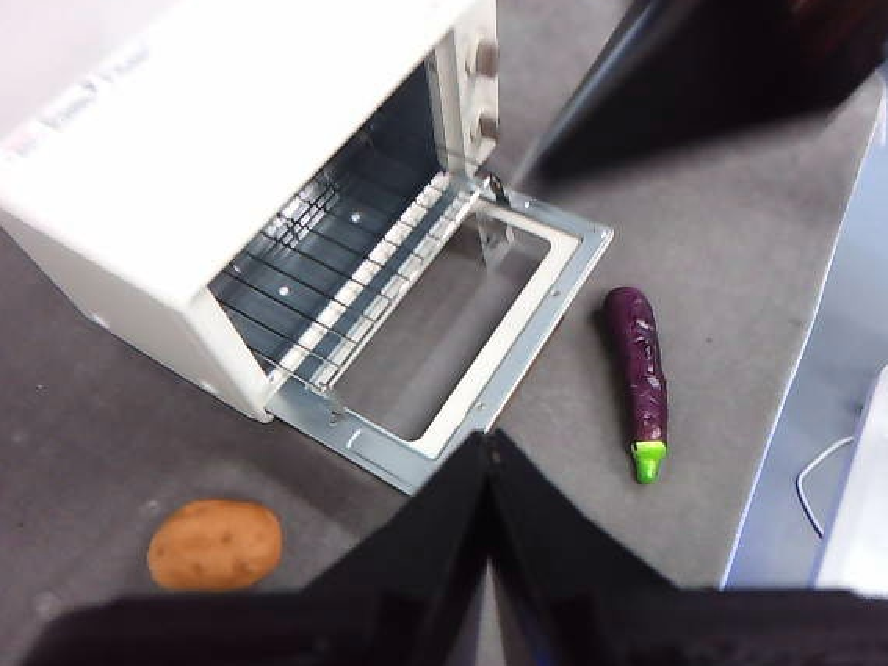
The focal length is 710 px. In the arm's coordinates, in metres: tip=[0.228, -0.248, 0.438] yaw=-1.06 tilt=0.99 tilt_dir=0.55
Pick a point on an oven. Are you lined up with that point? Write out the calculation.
Oven: pixel (240, 170)
Going straight down, the gripper lands: below the picture
Offset right in the picture: about -0.175 m
Offset up in the picture: about 0.303 m
Picture right, in the arm's axes = (cos(yaw), sin(yaw)) = (cos(-1.06), sin(-1.06)) = (0.489, -0.872)
Picture up, in the arm's axes = (-sin(yaw), cos(yaw)) = (0.872, 0.489)
Move = offset right * picture right + offset up * picture up = -0.175 * (0.489, -0.872) + 0.303 * (0.872, 0.489) = (0.179, 0.301) m
Goal = tip + move = (0.228, -0.248) + (0.179, 0.301) = (0.407, 0.053) m
Distance to move = sqrt(0.179^2 + 0.301^2) = 0.350 m
Lined up (within 0.02 m)? 0.350 >= 0.02, so no
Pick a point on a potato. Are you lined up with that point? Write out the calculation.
Potato: pixel (216, 546)
Going straight down, the gripper lands: below the picture
Offset right in the picture: about -0.215 m
Offset up in the picture: about 0.114 m
Picture right, in the arm's axes = (cos(yaw), sin(yaw)) = (cos(-1.06), sin(-1.06)) = (0.489, -0.872)
Picture up, in the arm's axes = (-sin(yaw), cos(yaw)) = (0.872, 0.489)
Move = offset right * picture right + offset up * picture up = -0.215 * (0.489, -0.872) + 0.114 * (0.872, 0.489) = (-0.006, 0.243) m
Goal = tip + move = (0.228, -0.248) + (-0.006, 0.243) = (0.222, -0.005) m
Distance to move = sqrt((-0.006)^2 + 0.243^2) = 0.243 m
Lined up (within 0.02 m)? 0.243 >= 0.02, so no
